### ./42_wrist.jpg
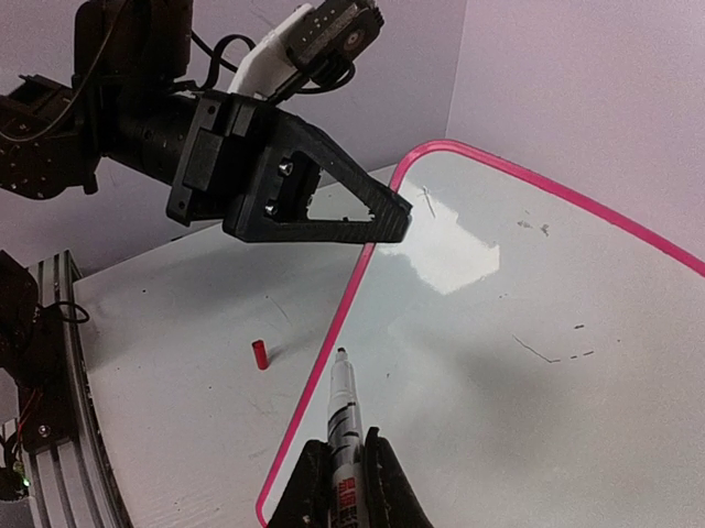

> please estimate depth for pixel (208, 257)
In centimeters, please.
51.0 cm
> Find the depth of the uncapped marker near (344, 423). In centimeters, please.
10.2 cm
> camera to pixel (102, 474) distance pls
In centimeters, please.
27.3 cm
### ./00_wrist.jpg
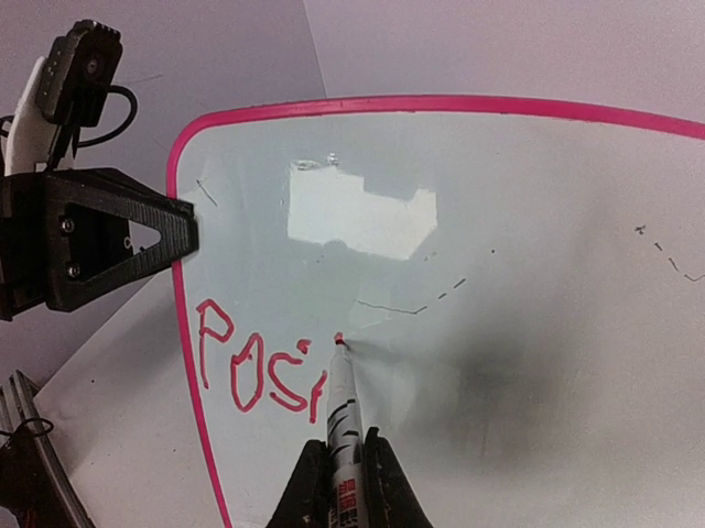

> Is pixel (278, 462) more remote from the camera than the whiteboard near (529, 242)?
Yes
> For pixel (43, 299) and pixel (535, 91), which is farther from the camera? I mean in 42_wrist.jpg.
Pixel (535, 91)
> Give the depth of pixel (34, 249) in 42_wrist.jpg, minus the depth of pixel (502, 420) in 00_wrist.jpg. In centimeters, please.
29.4 cm
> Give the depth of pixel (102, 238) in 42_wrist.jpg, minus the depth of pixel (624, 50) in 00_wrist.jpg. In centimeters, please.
14.4 cm
